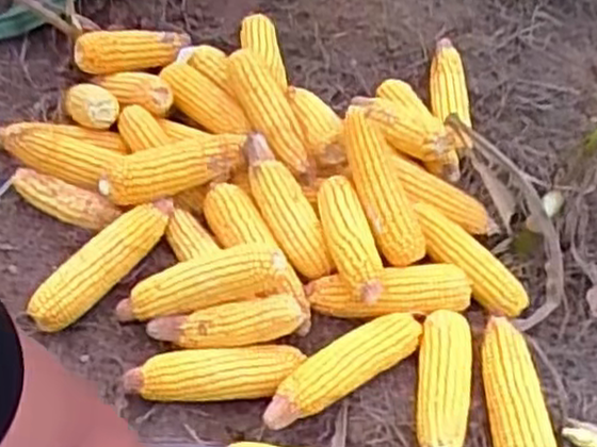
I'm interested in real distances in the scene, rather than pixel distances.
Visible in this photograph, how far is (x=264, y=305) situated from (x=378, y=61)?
528 mm

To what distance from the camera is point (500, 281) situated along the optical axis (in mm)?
993

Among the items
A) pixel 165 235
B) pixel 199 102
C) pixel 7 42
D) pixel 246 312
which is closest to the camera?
pixel 246 312

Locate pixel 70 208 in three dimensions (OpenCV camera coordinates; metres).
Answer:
(-0.291, -0.020, 1.010)

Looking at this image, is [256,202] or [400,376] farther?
[256,202]

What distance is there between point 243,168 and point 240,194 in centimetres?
3.3

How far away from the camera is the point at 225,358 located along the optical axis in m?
0.895

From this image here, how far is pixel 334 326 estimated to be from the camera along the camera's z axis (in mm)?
971

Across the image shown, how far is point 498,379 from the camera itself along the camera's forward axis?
0.891 m

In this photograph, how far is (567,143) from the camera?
1189 mm

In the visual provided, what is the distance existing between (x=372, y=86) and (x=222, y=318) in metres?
0.494

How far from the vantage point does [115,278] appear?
3.074 feet

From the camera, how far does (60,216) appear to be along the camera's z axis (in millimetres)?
1018

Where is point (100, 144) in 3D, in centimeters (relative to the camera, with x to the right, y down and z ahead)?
(-26.5, -10.7, 106.1)

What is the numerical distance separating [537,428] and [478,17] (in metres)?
0.712

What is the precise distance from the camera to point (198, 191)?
1.028 meters

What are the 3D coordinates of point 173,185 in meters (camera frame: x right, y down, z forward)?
(-0.163, -0.049, 1.030)

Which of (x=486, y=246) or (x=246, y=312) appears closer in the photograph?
(x=246, y=312)

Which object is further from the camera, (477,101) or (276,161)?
(477,101)

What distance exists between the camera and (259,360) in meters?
0.895

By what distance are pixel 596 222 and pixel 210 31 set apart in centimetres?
67.3

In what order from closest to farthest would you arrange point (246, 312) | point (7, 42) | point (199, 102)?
1. point (246, 312)
2. point (199, 102)
3. point (7, 42)

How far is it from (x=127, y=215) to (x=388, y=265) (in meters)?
0.324
